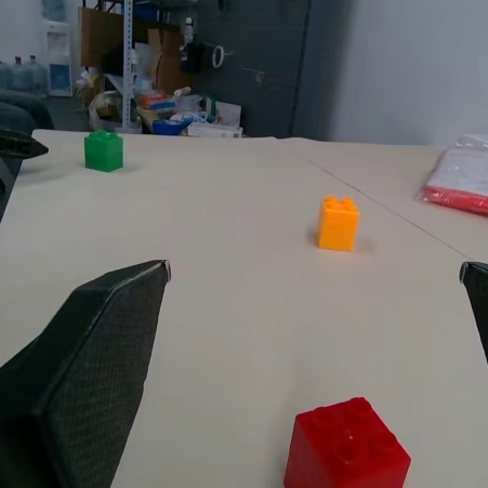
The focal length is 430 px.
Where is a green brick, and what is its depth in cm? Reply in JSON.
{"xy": [102, 146], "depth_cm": 47.9}
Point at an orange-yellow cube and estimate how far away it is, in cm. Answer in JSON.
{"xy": [338, 222], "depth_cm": 37.1}
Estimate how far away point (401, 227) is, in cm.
45.5
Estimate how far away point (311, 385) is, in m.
0.22
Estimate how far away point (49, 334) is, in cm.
6.3
